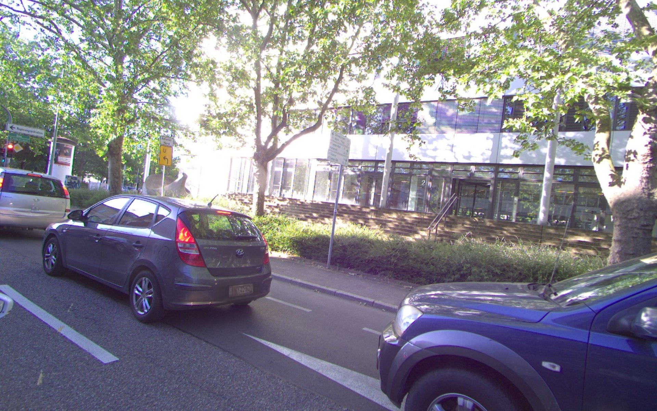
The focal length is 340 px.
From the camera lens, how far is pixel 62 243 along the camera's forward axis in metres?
5.11

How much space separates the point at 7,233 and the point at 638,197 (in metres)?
14.6

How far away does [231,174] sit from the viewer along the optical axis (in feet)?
102

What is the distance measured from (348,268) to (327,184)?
1624 cm

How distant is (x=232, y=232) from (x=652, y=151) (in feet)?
26.0

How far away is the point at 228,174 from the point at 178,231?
28.2 m

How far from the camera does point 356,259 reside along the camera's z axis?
29.8 ft

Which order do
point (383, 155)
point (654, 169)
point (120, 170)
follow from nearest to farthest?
point (654, 169) < point (120, 170) < point (383, 155)

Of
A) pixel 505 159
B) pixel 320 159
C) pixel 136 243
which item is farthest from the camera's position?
pixel 320 159

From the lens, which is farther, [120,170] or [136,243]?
[120,170]

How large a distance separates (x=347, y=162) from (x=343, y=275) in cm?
294

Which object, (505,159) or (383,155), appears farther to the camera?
(383,155)

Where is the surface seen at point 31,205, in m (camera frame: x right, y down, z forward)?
(-7.11, -0.21, 8.05)

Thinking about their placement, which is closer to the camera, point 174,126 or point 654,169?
point 654,169

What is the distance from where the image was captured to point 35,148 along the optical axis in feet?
144

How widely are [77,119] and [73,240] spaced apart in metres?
46.1

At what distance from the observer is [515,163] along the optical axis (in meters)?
18.6

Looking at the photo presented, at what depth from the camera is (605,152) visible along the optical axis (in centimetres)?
761

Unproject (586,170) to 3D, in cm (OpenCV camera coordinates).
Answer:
(1557, -257, 2050)

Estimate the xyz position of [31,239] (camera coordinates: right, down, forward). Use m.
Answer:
(-7.46, 0.59, 8.45)

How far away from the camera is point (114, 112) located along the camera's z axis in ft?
48.9

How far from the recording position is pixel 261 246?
4.76 metres

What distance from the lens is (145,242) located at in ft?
13.5
